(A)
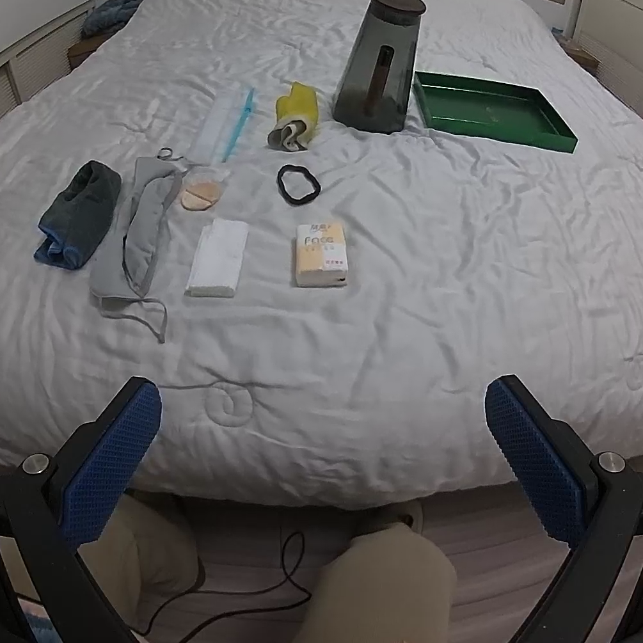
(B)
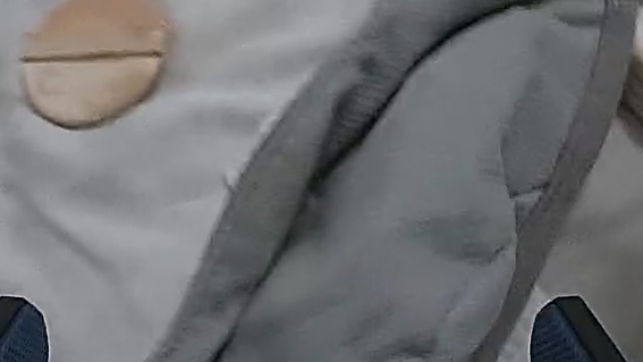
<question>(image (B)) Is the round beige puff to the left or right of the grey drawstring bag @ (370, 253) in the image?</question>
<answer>left</answer>
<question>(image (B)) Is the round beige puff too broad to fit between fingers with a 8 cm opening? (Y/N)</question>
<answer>N</answer>
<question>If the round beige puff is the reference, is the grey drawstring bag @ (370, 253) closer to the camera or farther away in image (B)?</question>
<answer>closer</answer>
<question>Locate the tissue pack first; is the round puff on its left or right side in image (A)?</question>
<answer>left</answer>
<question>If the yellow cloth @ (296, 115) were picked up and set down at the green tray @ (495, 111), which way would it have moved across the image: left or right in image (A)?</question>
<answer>right</answer>
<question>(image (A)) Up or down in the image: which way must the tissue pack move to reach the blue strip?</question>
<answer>up</answer>
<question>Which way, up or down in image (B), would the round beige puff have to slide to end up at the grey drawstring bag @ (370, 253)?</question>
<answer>down</answer>
